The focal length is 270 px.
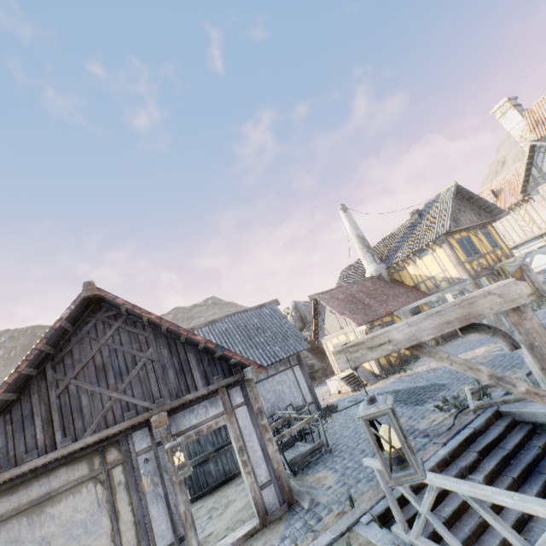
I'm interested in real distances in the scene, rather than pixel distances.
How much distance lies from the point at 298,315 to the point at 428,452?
19.3 metres

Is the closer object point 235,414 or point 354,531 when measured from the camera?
point 354,531

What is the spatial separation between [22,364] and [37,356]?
26 cm

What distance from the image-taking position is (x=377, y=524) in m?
4.46

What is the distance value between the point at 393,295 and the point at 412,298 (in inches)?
44.0

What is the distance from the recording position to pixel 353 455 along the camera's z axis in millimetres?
7406

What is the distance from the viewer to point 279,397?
1224cm

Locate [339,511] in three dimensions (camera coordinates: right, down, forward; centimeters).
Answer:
(130, 467, 535)

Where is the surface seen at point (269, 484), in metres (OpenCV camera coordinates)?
(-0.09, 4.79, 6.20)

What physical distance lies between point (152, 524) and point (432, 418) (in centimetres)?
722

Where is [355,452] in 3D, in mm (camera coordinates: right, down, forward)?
(2265, 4941, 7512)

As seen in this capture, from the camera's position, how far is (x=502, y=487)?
5.02 m

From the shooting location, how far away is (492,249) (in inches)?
700

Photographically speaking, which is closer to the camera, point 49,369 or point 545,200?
point 49,369

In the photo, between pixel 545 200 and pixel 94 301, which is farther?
pixel 545 200

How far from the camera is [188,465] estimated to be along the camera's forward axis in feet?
15.0

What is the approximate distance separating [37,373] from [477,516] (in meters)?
8.48

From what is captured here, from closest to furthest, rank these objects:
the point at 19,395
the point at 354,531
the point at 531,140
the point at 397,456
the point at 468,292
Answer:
the point at 397,456, the point at 354,531, the point at 19,395, the point at 468,292, the point at 531,140

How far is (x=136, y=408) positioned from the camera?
5.77m

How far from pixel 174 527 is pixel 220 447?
4.38m

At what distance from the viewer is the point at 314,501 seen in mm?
6039

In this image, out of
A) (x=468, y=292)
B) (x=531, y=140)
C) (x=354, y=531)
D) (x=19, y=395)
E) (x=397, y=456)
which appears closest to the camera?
(x=397, y=456)

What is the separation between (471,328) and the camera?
2.17m
